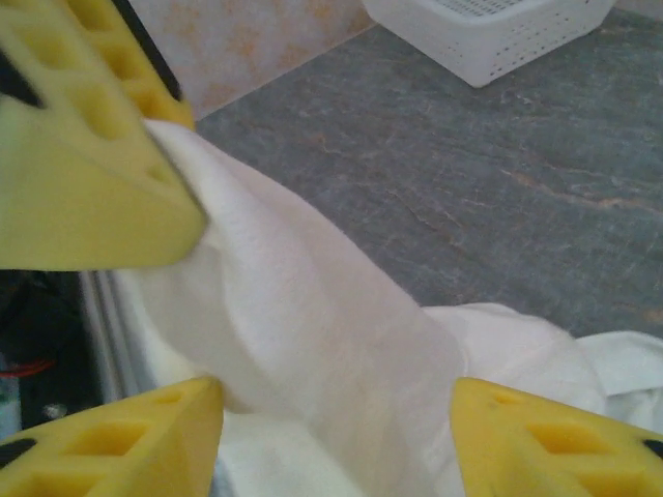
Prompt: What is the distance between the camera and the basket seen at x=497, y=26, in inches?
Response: 15.6 in

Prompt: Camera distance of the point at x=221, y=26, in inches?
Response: 23.5 in

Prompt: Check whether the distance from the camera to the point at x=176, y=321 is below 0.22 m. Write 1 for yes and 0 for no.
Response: 1

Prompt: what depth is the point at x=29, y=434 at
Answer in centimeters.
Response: 6.7 cm

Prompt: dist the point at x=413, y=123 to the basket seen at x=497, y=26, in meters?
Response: 0.129 m

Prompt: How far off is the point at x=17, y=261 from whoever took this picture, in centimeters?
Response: 6.9 cm

